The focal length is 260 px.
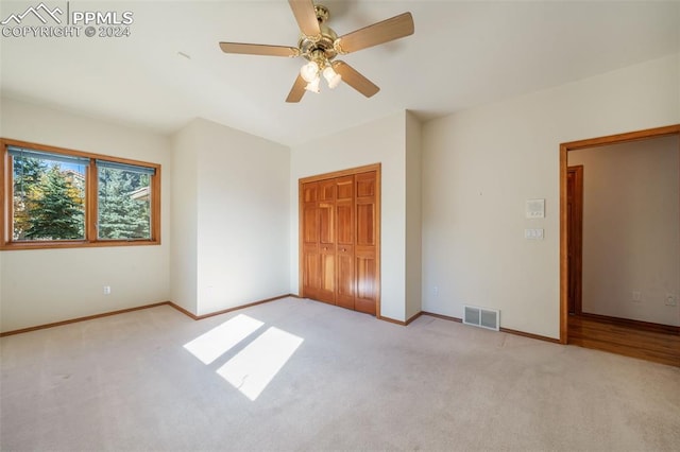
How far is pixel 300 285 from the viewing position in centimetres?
464

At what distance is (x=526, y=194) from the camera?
2.96m

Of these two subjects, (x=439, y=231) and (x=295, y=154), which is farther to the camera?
(x=295, y=154)

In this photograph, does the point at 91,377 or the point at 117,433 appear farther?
the point at 91,377

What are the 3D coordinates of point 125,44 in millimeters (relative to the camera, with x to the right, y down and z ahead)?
(-1778, -1513, 2146)

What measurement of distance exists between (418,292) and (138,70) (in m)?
4.05

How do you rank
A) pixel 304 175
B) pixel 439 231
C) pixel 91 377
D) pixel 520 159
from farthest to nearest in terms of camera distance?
pixel 304 175 → pixel 439 231 → pixel 520 159 → pixel 91 377

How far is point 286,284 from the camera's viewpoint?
4707 millimetres

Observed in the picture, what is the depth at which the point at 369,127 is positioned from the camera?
12.0 feet

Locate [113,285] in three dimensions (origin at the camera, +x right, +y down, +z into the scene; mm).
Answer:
(-3268, 865, 3723)

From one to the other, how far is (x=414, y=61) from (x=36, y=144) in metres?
4.51

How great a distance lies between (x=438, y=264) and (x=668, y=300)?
8.50 feet

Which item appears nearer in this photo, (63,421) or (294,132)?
(63,421)

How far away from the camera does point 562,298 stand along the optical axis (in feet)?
8.95

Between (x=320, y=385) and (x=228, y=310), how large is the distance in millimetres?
2306

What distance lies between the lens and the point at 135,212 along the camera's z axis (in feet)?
13.2

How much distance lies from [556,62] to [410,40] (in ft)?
4.71

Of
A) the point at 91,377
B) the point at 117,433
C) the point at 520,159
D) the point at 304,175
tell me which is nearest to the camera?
the point at 117,433

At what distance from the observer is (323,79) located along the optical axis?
263cm

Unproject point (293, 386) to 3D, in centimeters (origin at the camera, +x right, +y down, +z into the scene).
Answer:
(-36, 125, 201)

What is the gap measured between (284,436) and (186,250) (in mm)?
3082

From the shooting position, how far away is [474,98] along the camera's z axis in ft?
9.91

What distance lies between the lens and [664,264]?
307 centimetres
